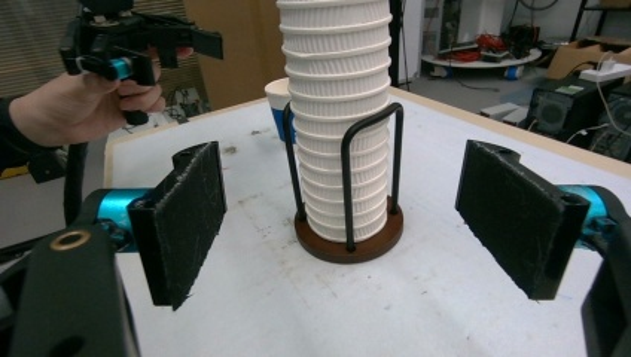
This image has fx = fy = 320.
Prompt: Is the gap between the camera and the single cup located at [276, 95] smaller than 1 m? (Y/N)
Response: Y

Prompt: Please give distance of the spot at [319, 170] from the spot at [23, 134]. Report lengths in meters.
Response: Around 0.305 m, point to point.

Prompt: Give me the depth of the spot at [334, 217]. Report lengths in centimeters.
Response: Roughly 27.8 cm from the viewpoint.

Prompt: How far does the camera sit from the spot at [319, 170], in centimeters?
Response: The depth is 25.6 cm.

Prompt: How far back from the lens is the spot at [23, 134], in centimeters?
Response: Its depth is about 32.1 cm.

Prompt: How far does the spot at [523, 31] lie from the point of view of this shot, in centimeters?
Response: 303.2 cm.

